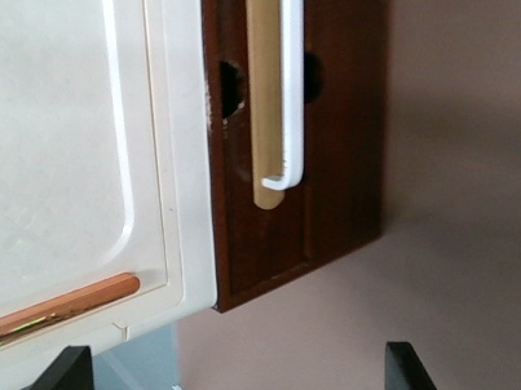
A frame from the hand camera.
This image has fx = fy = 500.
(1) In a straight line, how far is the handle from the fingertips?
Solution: 21.7 cm.
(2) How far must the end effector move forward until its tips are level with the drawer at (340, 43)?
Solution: 27.2 cm.
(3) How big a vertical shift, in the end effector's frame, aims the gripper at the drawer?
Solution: Up by 11.1 cm.
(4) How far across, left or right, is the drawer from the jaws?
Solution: Right by 7.0 cm.
